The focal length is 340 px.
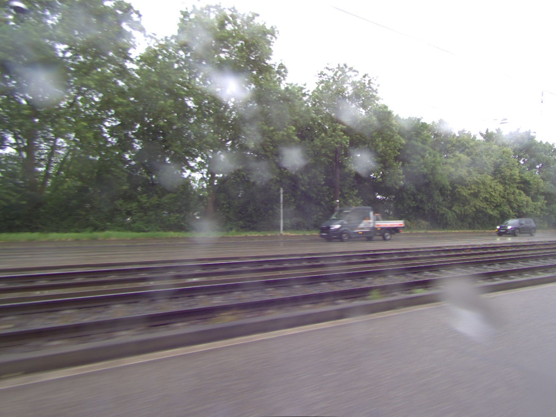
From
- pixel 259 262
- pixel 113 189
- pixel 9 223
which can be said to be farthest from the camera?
pixel 113 189

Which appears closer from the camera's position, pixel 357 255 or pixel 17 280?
pixel 17 280

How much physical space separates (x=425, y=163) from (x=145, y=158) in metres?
26.5

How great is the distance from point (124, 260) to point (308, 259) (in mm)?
5615

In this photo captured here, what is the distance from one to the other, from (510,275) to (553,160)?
52131 millimetres

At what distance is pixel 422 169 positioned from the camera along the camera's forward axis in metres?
31.0

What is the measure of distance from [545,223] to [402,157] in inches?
1047

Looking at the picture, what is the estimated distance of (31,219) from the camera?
82.5 ft

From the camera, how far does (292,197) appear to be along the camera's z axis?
29.6 meters

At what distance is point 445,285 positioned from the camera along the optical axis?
273 inches

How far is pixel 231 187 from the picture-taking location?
2973 centimetres

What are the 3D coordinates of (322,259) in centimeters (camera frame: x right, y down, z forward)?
(146, 160, 1113)

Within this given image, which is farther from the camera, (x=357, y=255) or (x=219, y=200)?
(x=219, y=200)

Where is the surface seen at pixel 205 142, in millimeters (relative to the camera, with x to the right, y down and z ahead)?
(-4826, -4214, 23345)

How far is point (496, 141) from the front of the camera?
48033 mm

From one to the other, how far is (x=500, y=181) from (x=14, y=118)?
4617 centimetres

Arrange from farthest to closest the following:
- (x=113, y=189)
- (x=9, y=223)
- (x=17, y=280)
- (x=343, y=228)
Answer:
1. (x=113, y=189)
2. (x=9, y=223)
3. (x=343, y=228)
4. (x=17, y=280)

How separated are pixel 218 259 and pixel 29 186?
70.7ft

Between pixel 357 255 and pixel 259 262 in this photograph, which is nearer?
pixel 259 262

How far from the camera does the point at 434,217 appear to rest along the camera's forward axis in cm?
3729

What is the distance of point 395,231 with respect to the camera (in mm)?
23737

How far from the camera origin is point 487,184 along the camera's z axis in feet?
122

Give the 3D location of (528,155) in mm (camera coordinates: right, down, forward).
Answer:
(36183, -7334, 47038)
